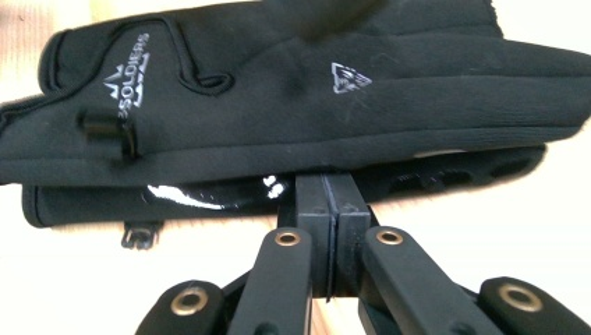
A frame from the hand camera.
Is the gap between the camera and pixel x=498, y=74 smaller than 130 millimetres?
yes
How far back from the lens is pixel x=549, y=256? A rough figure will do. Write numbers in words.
one hundred nine millimetres
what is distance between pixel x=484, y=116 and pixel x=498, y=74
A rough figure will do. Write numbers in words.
twenty-one millimetres
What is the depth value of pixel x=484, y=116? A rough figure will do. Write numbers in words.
eighty-nine millimetres
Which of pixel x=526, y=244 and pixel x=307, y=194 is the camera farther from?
pixel x=526, y=244
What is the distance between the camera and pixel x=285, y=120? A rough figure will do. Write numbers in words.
eighty-nine millimetres
